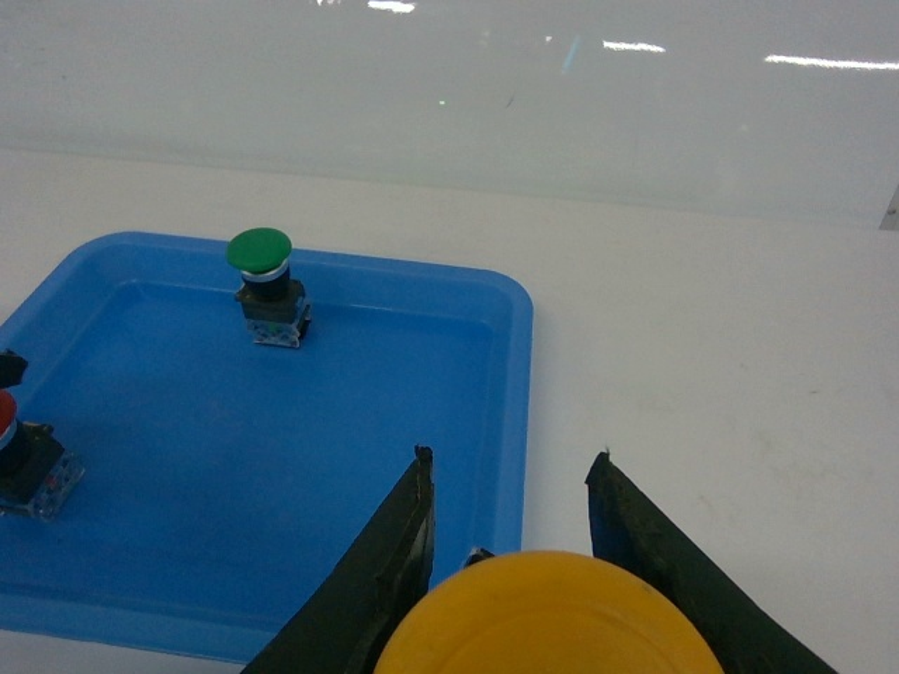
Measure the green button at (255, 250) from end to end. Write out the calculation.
True size ~ 3.7 cm
Edges: (228, 250), (290, 250)
Size in the image = 290 - 228 = 62 px
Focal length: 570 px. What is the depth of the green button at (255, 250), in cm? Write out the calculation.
Depth = focal length * true size / size in the image = 570 * 3.7 / 62 = 34.0 cm
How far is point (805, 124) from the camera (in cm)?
49.5
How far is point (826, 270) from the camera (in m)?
0.472
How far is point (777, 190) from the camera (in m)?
0.525
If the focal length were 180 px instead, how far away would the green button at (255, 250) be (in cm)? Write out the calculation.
Depth = focal length * true size / size in the image = 180 * 3.7 / 62 = 10.7 cm
